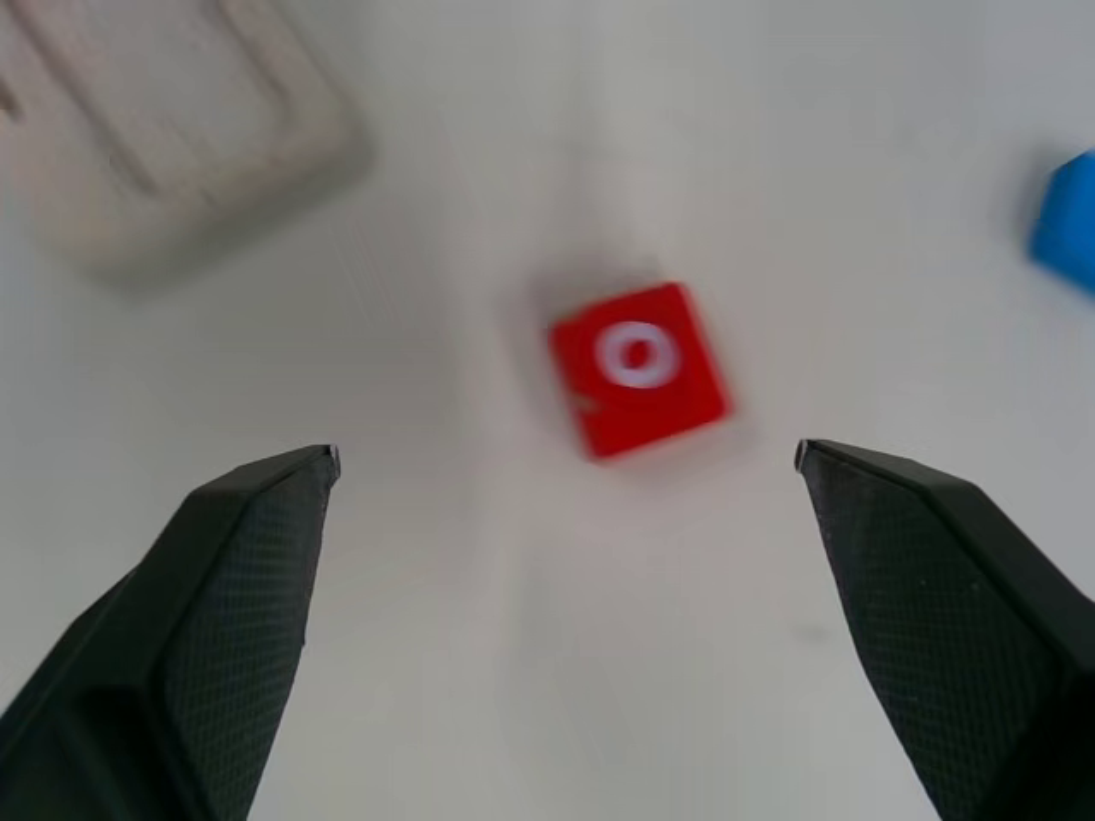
Would choosing the red block located at column 633, row 358 be an error if the request was for whichever of the red block located at column 633, row 358 and the blue block located at column 1063, row 243 is further right in the image?
yes
If someone blew on the blue block located at column 1063, row 243 from the side facing the middle of the photo, which way would it drift in the image, left or right?
right
